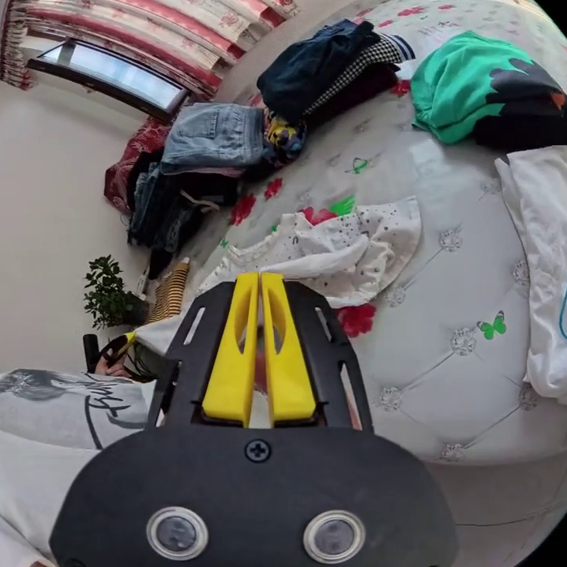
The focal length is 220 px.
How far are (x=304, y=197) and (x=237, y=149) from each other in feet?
0.957

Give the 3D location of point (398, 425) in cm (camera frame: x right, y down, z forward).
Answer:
(15.0, 17.4, 23.0)

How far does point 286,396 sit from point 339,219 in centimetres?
35.9

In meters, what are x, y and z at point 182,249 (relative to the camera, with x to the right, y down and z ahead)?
(-0.522, -0.179, 1.059)

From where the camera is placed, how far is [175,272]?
0.866m

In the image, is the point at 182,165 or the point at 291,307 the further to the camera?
the point at 182,165

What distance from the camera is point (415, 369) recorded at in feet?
0.799

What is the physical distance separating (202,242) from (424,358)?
856 mm

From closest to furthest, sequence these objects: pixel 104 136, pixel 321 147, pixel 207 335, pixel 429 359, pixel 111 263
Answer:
pixel 207 335 → pixel 429 359 → pixel 321 147 → pixel 111 263 → pixel 104 136

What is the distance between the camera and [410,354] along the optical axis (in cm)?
25.6

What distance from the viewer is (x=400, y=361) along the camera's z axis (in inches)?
10.25

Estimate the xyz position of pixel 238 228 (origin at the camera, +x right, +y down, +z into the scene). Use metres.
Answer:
(-0.143, -0.177, 0.688)

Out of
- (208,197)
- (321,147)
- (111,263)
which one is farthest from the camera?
(111,263)

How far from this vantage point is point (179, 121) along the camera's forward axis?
1.892 feet

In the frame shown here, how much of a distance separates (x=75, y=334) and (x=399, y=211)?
1749 millimetres

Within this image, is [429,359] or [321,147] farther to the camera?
[321,147]

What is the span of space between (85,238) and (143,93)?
1.275m

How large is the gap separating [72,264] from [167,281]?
0.899 meters

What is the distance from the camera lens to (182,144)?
1.812 feet

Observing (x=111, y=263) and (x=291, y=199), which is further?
(x=111, y=263)

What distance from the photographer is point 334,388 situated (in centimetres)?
6.7

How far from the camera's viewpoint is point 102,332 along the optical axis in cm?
111.2

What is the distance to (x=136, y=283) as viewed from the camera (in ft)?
4.621
